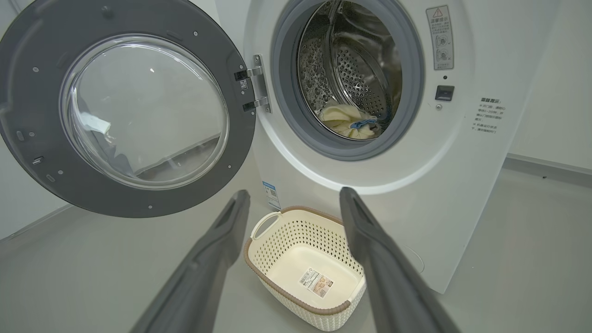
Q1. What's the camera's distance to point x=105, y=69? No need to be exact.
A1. It's about 363 mm away.

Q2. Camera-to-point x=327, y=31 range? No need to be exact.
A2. Around 678 mm.

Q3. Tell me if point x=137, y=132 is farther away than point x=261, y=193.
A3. no

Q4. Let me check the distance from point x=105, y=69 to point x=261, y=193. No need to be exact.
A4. Just about 665 mm.

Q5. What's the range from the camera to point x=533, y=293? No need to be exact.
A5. Depth: 483 mm.

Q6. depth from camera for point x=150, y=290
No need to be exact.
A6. It's roughly 633 mm from the lens.

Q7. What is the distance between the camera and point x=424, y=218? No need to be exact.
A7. Around 426 mm.

